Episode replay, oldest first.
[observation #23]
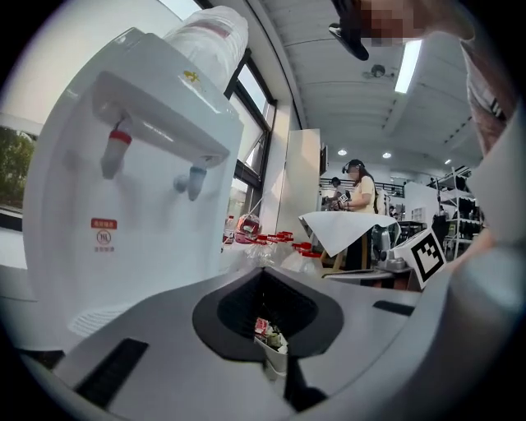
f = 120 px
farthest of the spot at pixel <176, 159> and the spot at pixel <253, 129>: The spot at pixel <253, 129>
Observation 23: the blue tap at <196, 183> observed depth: 16 cm
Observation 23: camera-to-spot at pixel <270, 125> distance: 165 cm
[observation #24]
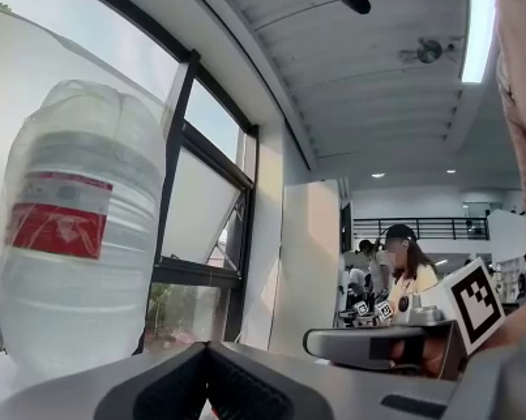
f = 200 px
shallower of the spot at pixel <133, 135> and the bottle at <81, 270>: The bottle at <81, 270>
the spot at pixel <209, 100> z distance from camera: 155 cm
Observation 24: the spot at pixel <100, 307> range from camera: 16 cm
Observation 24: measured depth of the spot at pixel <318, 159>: 313 cm
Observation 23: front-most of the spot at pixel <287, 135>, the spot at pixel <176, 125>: The spot at pixel <176, 125>
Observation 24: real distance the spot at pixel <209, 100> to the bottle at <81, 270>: 172 cm
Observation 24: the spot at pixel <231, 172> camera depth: 152 cm
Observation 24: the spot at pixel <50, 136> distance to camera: 15 cm
